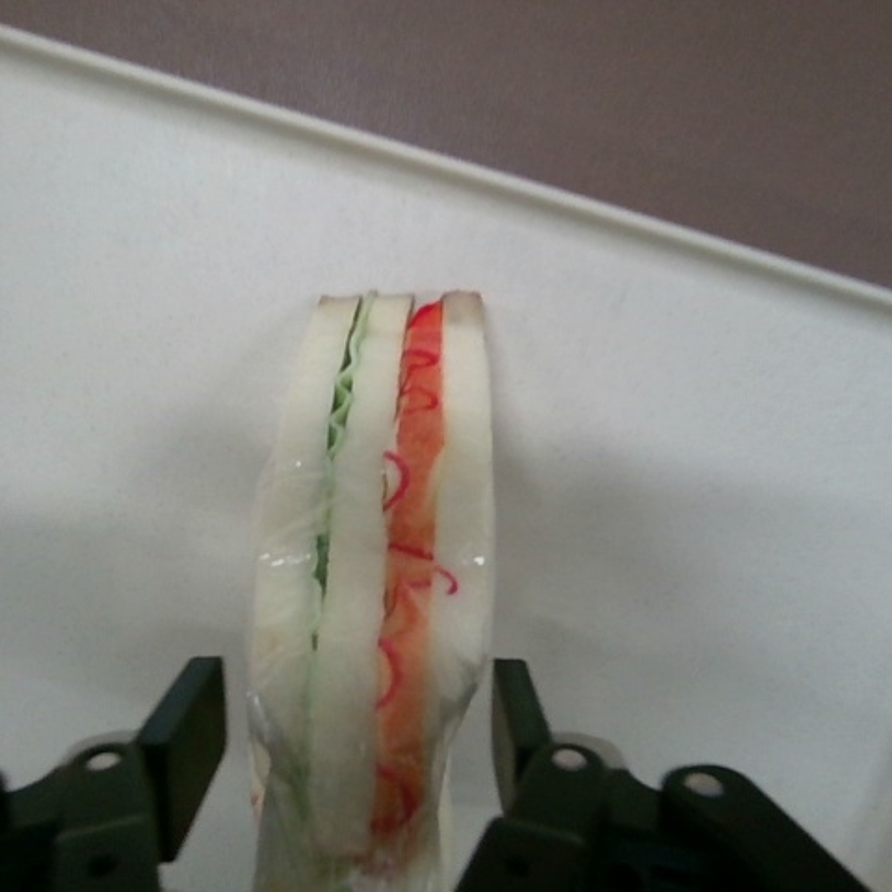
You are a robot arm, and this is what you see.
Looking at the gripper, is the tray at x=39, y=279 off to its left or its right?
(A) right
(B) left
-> B
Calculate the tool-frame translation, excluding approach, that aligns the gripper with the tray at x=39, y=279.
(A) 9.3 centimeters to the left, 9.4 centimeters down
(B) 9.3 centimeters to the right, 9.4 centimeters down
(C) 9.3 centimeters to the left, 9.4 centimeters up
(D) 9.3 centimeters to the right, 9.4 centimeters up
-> C
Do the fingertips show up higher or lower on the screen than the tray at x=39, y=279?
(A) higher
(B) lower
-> B
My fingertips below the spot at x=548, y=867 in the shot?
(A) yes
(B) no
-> B
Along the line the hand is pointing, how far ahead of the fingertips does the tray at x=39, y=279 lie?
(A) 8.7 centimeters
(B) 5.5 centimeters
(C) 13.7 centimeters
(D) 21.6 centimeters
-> B
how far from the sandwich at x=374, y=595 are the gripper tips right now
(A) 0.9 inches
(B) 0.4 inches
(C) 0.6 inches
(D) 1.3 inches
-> D
